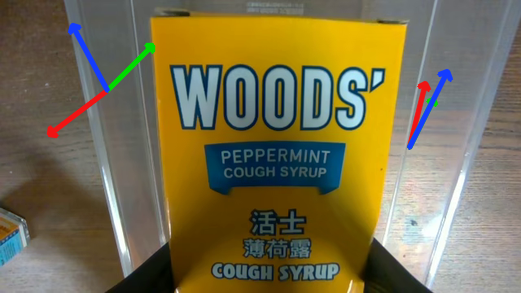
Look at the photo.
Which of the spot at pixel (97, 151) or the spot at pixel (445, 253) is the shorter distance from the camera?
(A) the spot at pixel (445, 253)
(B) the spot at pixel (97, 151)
(B)
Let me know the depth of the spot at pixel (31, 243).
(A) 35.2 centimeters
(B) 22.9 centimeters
(B)
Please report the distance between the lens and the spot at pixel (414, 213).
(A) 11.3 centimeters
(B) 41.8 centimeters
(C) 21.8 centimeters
(C)
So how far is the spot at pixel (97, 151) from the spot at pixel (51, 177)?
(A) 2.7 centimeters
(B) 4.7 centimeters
(B)
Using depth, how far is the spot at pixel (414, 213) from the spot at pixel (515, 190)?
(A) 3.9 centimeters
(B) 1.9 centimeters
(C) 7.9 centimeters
(C)
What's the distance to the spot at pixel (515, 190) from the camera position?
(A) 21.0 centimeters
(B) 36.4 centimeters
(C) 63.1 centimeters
(A)
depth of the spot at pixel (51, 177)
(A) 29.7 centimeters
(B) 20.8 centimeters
(B)
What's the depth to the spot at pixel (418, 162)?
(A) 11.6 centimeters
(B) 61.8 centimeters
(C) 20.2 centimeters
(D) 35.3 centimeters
(C)
